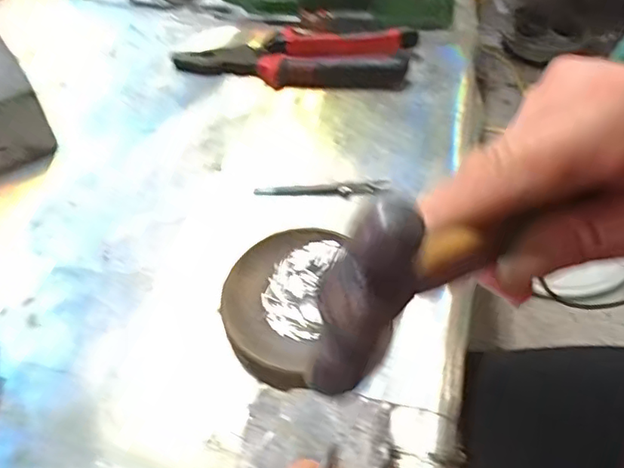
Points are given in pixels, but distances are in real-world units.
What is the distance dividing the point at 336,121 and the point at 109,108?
0.205 m

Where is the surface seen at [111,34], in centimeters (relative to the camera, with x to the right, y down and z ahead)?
(-20.2, -20.1, 57.8)

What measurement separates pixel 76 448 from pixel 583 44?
4.634ft

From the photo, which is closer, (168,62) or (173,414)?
(173,414)

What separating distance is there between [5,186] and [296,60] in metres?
0.267

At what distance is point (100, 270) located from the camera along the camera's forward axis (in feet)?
1.347

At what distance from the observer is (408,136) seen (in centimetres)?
48.9

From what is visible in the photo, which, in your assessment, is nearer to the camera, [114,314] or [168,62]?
[114,314]

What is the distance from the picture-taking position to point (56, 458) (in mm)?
335

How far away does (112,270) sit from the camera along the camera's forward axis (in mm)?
411

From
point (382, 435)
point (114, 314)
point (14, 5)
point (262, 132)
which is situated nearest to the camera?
point (382, 435)

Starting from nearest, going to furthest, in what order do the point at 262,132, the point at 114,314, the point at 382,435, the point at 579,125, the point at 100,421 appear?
the point at 579,125 < the point at 382,435 < the point at 100,421 < the point at 114,314 < the point at 262,132

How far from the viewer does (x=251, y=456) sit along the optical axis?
300 millimetres

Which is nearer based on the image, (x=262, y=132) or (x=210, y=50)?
(x=262, y=132)

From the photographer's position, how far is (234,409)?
350 mm

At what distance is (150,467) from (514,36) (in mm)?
1326

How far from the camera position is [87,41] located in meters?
0.574

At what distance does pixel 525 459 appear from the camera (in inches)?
17.03

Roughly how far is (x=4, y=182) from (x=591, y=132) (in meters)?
0.454

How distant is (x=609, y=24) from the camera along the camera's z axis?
1353mm

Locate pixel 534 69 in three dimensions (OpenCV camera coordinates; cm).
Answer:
(52.1, -38.4, 132.5)

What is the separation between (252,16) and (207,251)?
30.5 cm

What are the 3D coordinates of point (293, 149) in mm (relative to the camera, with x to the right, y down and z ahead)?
(-15, -70, 474)
